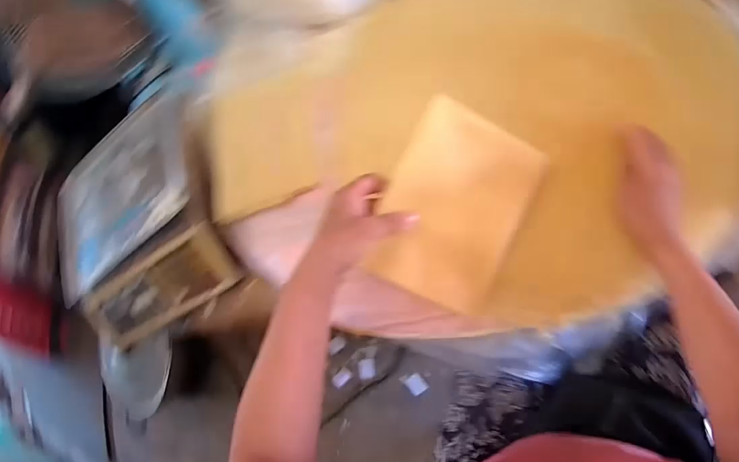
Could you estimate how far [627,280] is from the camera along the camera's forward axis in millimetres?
396

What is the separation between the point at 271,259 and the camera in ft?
1.736

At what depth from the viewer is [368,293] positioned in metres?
0.471

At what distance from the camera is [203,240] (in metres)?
0.553

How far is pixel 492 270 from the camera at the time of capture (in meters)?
0.412

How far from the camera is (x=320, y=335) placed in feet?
1.192

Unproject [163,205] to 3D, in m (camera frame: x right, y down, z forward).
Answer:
(-0.290, -0.030, 0.524)

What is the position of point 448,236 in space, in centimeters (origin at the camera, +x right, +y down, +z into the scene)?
(7.9, 0.6, 41.1)

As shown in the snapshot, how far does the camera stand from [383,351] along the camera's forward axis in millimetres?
974

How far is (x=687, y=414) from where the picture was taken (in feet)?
1.030

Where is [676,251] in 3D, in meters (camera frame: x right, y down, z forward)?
(0.292, 0.024, 0.322)

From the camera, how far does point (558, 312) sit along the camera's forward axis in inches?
16.39

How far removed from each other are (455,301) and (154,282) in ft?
1.499
